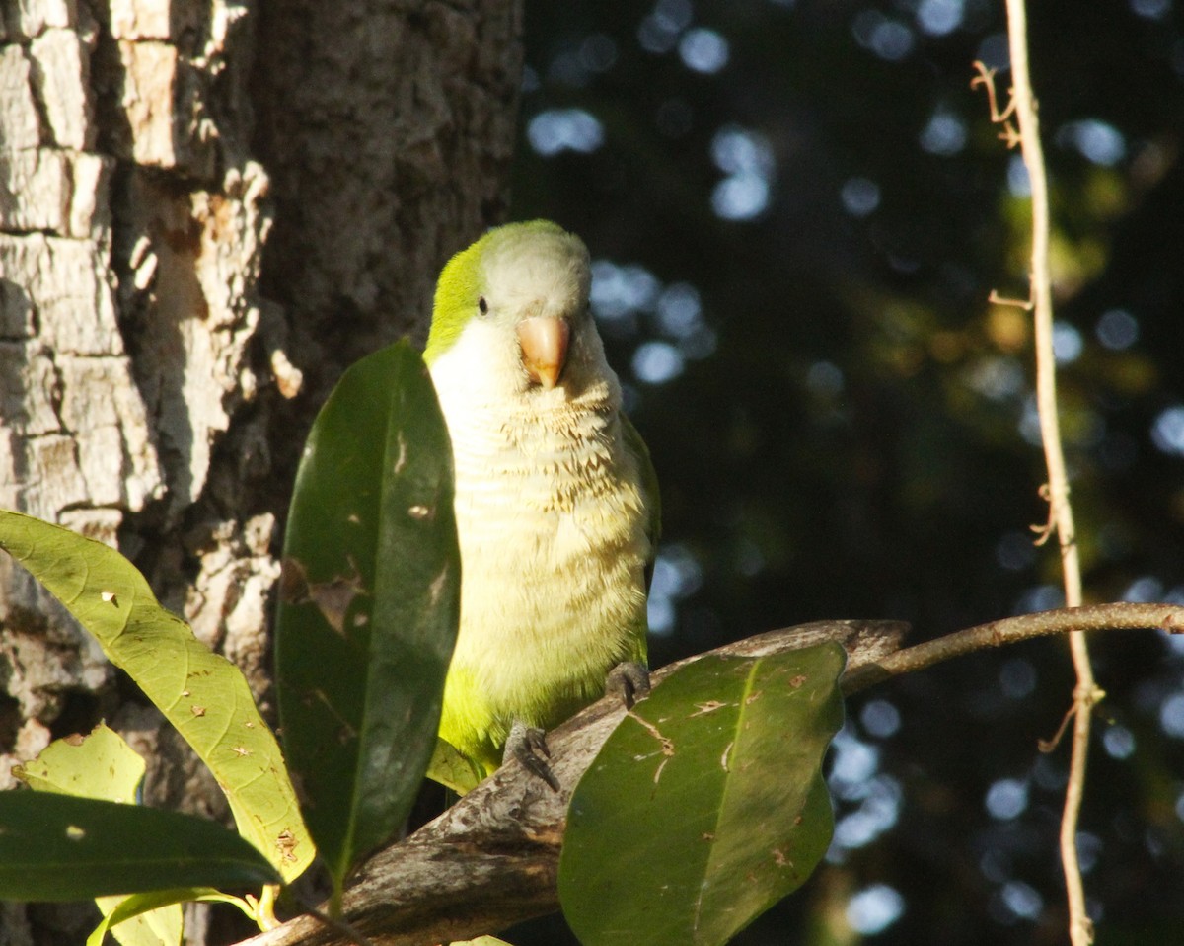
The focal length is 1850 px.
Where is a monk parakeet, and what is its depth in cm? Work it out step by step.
Location: (538, 496)
Edges: (523, 225), (552, 785)
Span in the image = √((552 − 523)² + (785 − 225)²) = 561 px
True span ≈ 16.3 cm
Depth = focal length × true span ÷ span in the image = 1850 × 16.3 ÷ 561 = 53.8 cm
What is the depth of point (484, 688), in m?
0.537
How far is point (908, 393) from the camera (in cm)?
76.4
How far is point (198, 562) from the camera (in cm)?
50.9
